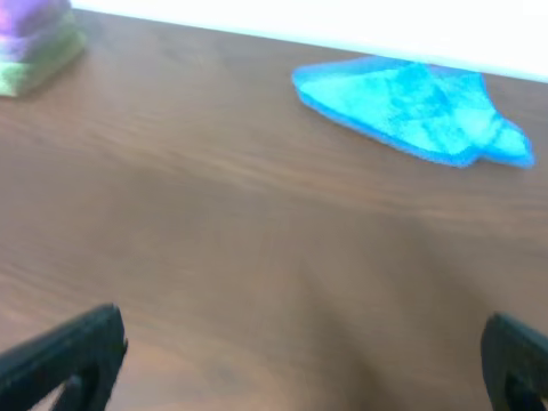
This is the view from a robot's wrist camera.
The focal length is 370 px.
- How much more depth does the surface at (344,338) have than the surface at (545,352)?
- 20.6 centimetres
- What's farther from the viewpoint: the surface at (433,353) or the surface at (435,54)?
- The surface at (435,54)
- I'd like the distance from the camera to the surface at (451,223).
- 34.7 centimetres
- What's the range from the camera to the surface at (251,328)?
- 28.1 centimetres
